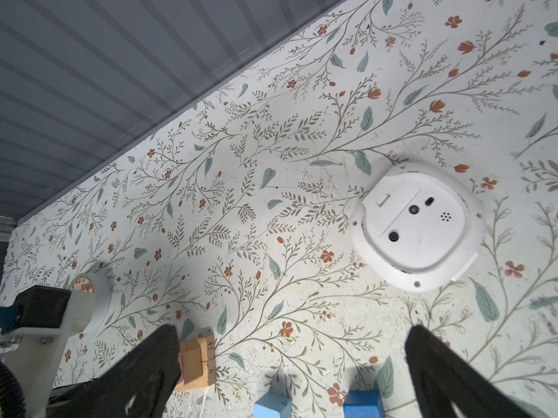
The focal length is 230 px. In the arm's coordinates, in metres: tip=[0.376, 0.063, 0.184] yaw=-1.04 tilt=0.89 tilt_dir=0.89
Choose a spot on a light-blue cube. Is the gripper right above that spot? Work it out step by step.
Light-blue cube: at (275, 401)
Spot straight below the gripper: (356, 311)
Error right in the image: about -0.088 m
Error up in the image: about -0.081 m
Image right, in the arm's axes = (cos(yaw), sin(yaw)) = (cos(-1.04), sin(-1.04)) = (0.506, -0.862)
Image up, in the arm's axes = (-sin(yaw), cos(yaw)) = (0.862, 0.506)
Move = error right * image right + error up * image up = -0.088 * (0.506, -0.862) + (-0.081) * (0.862, 0.506) = (-0.114, 0.035) m
New position = tip + move = (0.376, 0.063) + (-0.114, 0.035) = (0.262, 0.098) m
Length of the move = sqrt((-0.114)^2 + 0.035^2) = 0.119 m
Lined up (within 0.02 m)? 0.119 >= 0.02, so no
